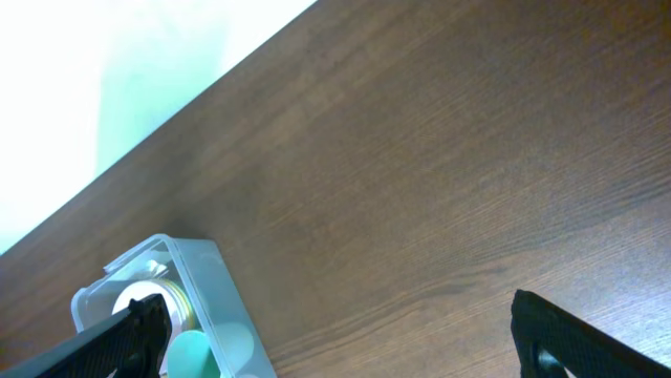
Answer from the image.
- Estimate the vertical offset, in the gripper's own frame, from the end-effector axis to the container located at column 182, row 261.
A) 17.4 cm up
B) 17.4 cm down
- B) 17.4 cm down
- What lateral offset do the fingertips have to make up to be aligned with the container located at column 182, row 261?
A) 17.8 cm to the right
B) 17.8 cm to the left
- B) 17.8 cm to the left
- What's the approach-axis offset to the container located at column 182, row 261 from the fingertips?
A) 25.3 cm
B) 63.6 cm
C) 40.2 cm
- A) 25.3 cm
